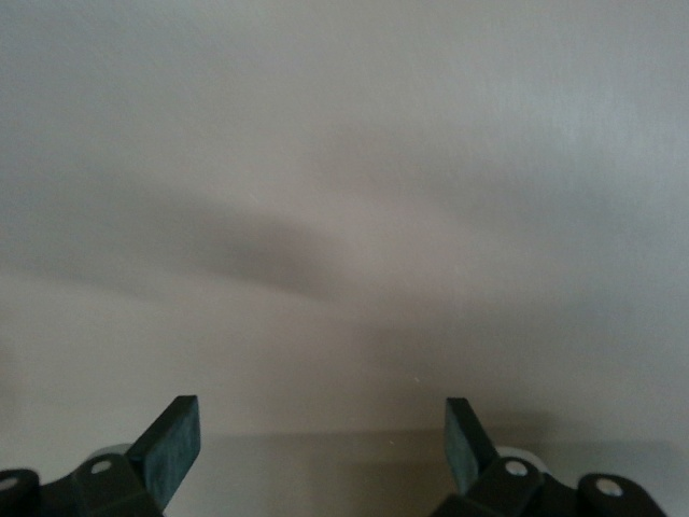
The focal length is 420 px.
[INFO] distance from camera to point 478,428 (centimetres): 12.8
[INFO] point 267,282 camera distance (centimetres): 23.3
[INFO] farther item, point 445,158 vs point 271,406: point 271,406
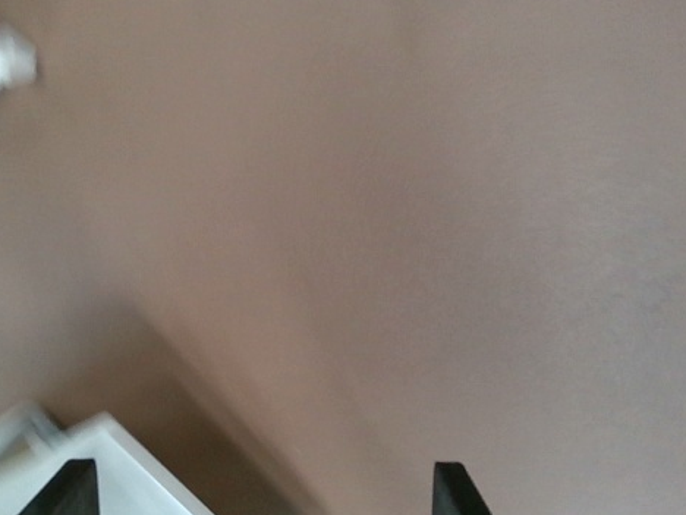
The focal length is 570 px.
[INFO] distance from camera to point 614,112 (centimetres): 26.4
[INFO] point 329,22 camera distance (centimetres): 27.4
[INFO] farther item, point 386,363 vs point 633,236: point 386,363
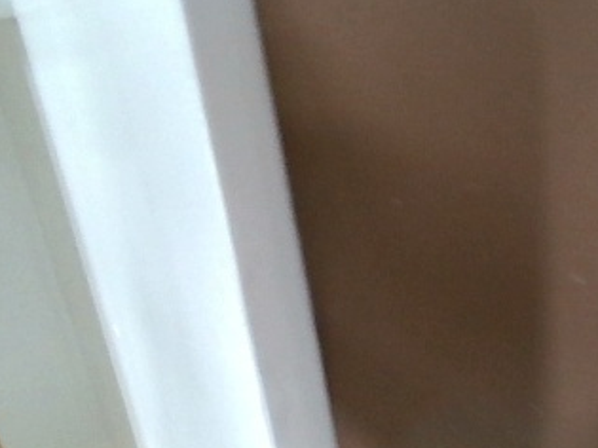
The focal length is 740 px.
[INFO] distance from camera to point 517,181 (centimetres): 18.6
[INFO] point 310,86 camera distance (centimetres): 28.0
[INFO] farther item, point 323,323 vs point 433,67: point 323,323
